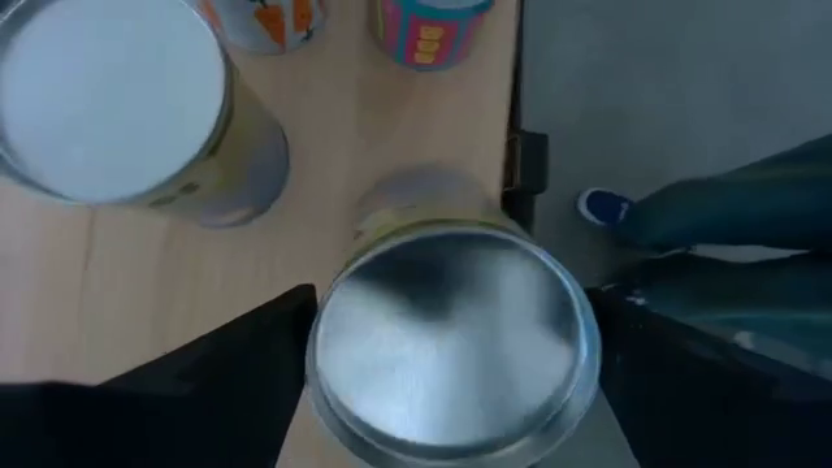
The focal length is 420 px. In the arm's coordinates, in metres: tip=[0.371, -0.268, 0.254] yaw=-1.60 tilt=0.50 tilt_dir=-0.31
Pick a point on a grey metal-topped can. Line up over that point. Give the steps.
Grey metal-topped can: pixel (453, 345)
Spot straight below the gripper: (457, 311)
Gap right in the image ≈ -0.004 m
Gap up in the image ≈ -0.007 m
Image right, in the arm's axes = (cos(yaw), sin(yaw)) = (cos(-1.60), sin(-1.60)) = (-0.029, -1.000)
Image up, in the arm's axes = (-sin(yaw), cos(yaw)) = (1.000, -0.029)
Move = gap right × image right + gap up × image up = -0.004 × (-0.029, -1.000) + (-0.007) × (1.000, -0.029) = (-0.007, 0.004) m
Target = tip + move = (0.371, -0.268) + (-0.007, 0.004) = (0.364, -0.264) m
Distance to move = √((-0.007)² + 0.004²) = 0.008 m
Lined up before the move (within 0.02 m)? 0.008 < 0.02, so yes
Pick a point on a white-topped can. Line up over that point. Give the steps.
White-topped can: pixel (111, 96)
Spot straight below the gripper: (457, 311)
Gap right in the image ≈ -0.095 m
Gap up in the image ≈ 0.059 m
Image right, in the arm's axes = (cos(yaw), sin(yaw)) = (cos(-1.60), sin(-1.60)) = (-0.029, -1.000)
Image up, in the arm's axes = (-sin(yaw), cos(yaw)) = (1.000, -0.029)
Move = gap right × image right + gap up × image up = -0.095 × (-0.029, -1.000) + 0.059 × (1.000, -0.029) = (0.062, 0.093) m
Target = tip + move = (0.371, -0.268) + (0.062, 0.093) = (0.433, -0.175) m
Distance to move = √(0.062² + 0.093²) = 0.112 m
Lined up before the move (within 0.02 m)? 0.112 ≥ 0.02, so no
